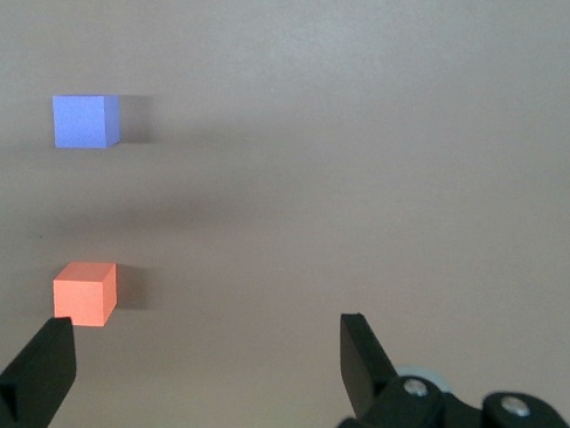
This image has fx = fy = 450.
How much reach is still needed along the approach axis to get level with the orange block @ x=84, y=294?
It's 0.382 metres.

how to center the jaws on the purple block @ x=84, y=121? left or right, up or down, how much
Approximately 0.162 metres to the left and 0.061 metres up.

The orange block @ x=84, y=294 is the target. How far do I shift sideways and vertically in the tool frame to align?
Aligning the claw with the orange block @ x=84, y=294 in the gripper's frame takes 0.176 metres to the left and 0.154 metres down.

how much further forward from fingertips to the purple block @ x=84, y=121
0.367 metres forward.

